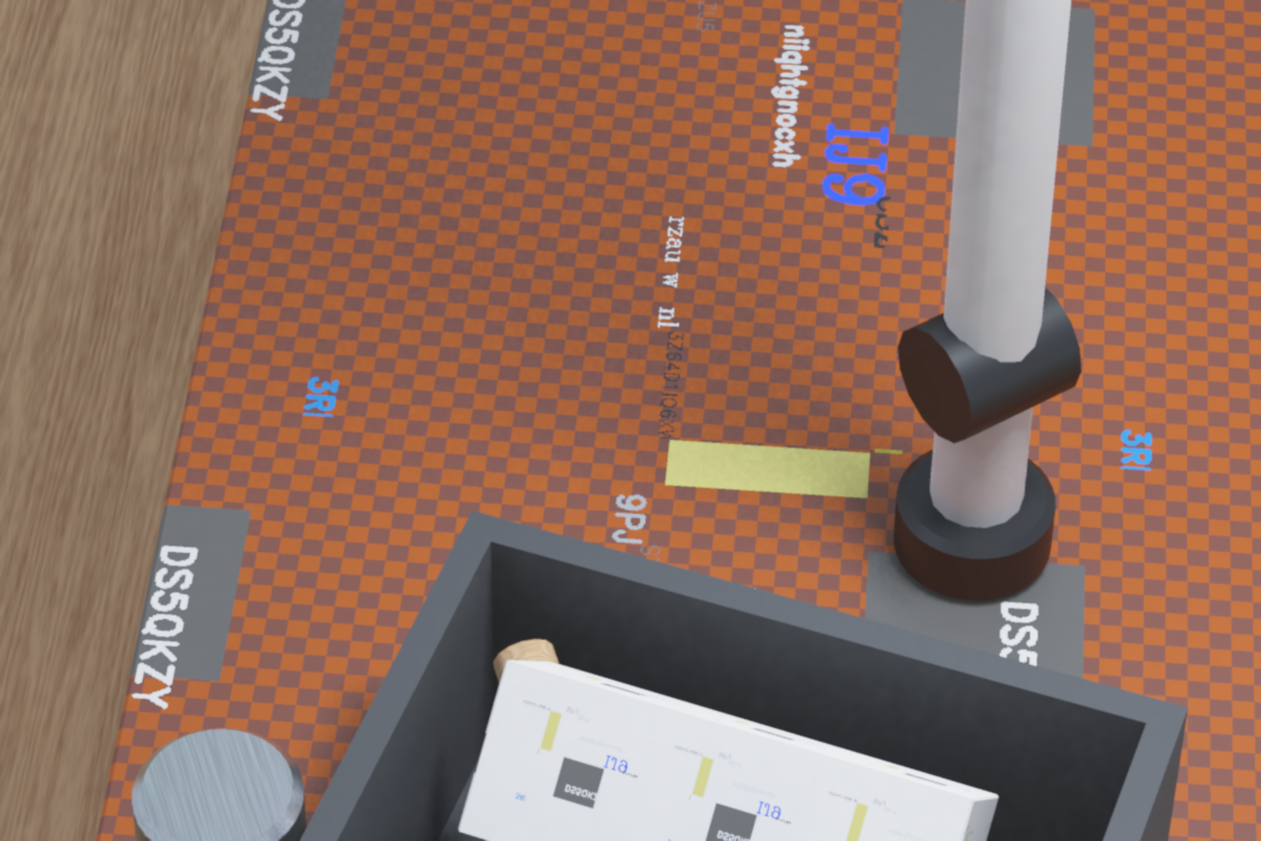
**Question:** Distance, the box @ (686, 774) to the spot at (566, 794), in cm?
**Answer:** 5 centimetres

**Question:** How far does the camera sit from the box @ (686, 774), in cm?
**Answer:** 174 centimetres

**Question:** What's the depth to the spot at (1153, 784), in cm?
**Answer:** 178 centimetres

